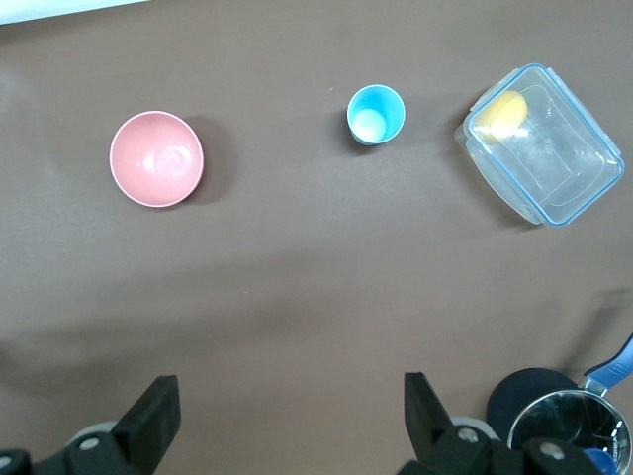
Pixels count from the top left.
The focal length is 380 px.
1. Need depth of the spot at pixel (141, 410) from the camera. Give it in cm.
approximately 12.1 centimetres
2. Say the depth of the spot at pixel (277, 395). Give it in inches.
approximately 24.4 inches
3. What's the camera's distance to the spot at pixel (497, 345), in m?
approximately 0.610 metres
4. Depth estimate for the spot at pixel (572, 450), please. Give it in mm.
approximately 94 millimetres
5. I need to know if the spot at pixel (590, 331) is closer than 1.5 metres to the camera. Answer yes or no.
yes
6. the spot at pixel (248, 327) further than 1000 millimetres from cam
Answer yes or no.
no
